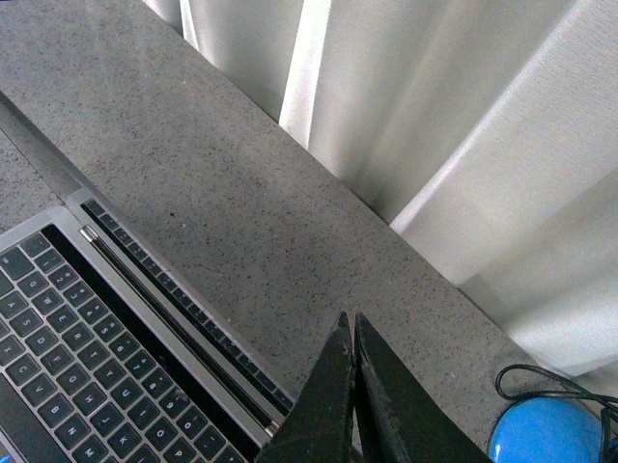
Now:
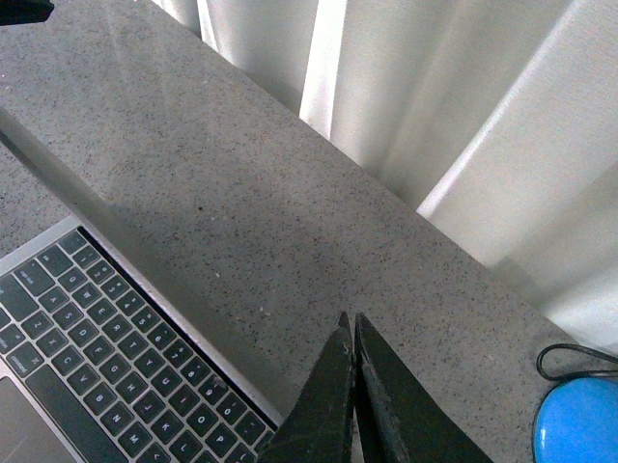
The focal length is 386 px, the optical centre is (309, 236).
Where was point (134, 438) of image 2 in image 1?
[89, 452]
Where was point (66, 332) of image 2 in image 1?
[23, 339]
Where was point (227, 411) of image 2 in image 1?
[187, 425]
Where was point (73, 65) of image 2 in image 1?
[46, 55]
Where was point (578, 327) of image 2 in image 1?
[538, 348]
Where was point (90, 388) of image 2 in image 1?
[45, 399]
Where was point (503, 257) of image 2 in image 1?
[471, 276]
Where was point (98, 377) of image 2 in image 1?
[55, 388]
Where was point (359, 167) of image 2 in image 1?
[336, 178]
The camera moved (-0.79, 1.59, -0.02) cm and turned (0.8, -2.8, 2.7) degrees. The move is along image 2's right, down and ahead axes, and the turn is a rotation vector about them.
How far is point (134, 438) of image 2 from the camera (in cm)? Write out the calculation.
In image 1: (89, 452)
Lens distortion: small
Corrected for the turn = (89, 452) rotated by (-0.8, 2.8, -2.7) degrees = (122, 463)
Disparity in y = 463 - 438 = 25 px
Pixels from centre = 463 - 236 = 227 px
Depth = (focal length × move down - pixels from centre × move ahead) / disparity = (386 × 1.59 - 227 × (-0.02)) / 25 = (613.74 - (-4.54)) / 25 = 618.28 / 25 = 24.7 cm
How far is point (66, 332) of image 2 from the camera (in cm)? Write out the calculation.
In image 1: (23, 339)
Lens distortion: small
Corrected for the turn = (23, 339) rotated by (-0.8, 2.8, -2.7) degrees = (55, 354)
Disparity in y = 354 - 332 = 22 px
Pixels from centre = 354 - 236 = 118 px
Depth = (focal length × move down - pixels from centre × move ahead) / disparity = (386 × 1.59 - 118 × (-0.02)) / 22 = (613.74 - (-2.36)) / 22 = 616.1 / 22 = 28.0 cm
